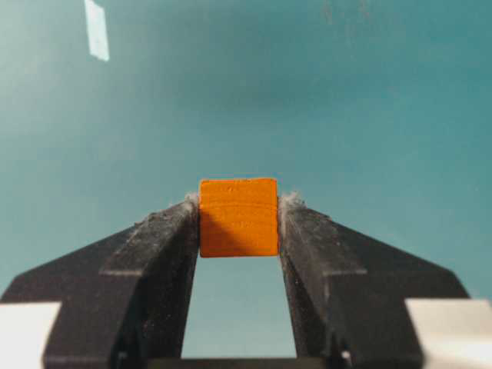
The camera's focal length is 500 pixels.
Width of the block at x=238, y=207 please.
About 21 millimeters across.

